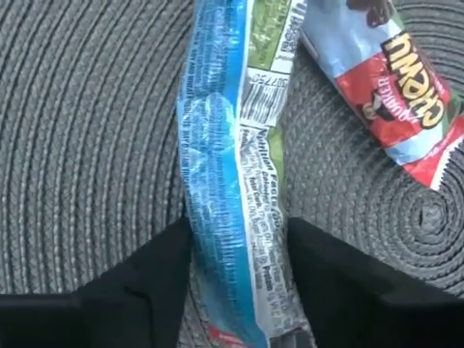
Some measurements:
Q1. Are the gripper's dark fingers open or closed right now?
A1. They are partly open, with a wrapper between them.

Q2. how far to the blue-and-green wrapper at (234,145) from gripper tips in each direction
Answer in millimeters.
A2. Left by 4 millimetres / up by 32 millimetres / back by 9 millimetres.

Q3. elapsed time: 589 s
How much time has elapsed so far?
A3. 589 seconds

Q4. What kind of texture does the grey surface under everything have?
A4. It has a ridged, woven texture that curves around in concentric rings.

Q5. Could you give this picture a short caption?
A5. A gripper reaches around a shiny snack wrapper on a grey woven mat.

